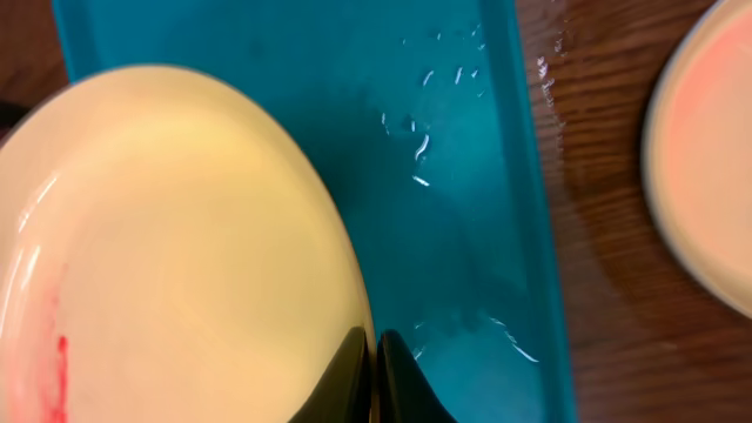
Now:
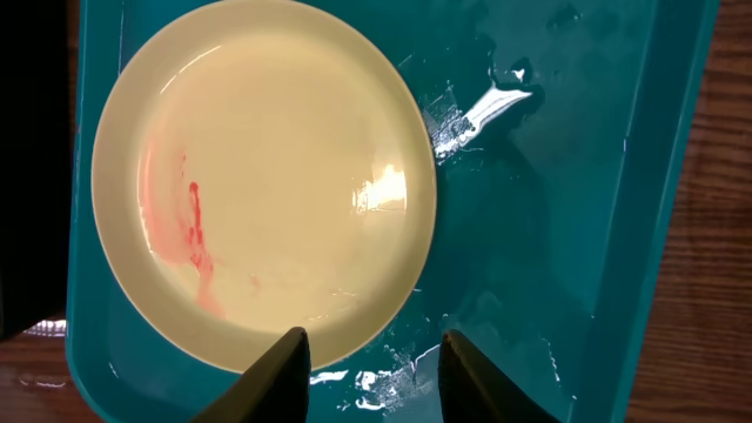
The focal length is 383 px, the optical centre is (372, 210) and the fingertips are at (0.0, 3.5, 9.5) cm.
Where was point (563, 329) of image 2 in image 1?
[509, 310]
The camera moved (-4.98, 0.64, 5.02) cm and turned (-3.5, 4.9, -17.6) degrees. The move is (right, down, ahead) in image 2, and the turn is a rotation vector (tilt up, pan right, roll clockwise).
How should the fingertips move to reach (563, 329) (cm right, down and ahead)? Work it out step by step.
Match in image 1: (509, 310)
Lens distortion: small
With the camera's turn undone = (509, 310) rotated by (3.5, -4.9, 17.6) degrees = (440, 314)
Shift in x = 440 - 563 = -123 px
Pixels from centre = 440 - 372 = 68 px
Depth = (focal length × move right - pixels from centre × move ahead) / shift = (383 × (-4.98) - 68 × 5.02) / (-123) = (-1907.34 - 341.36) / (-123) = -2248.7 / (-123) = 18.3 cm
Right of the camera = (x - centre x) × depth / focal length = (563 - 372) × 18.3 / 383 = 9.1 cm
Down from the camera = (y - centre y) × depth / focal length = (329 - 210) × 18.3 / 383 = 5.7 cm
From the fingertips = (right, down, depth) - fingertips = (9.1, 5.7, 18.3) - (0.0, 3.5, 9.5) = (9.1, 2.2, 8.8) cm
Between the fingers? no
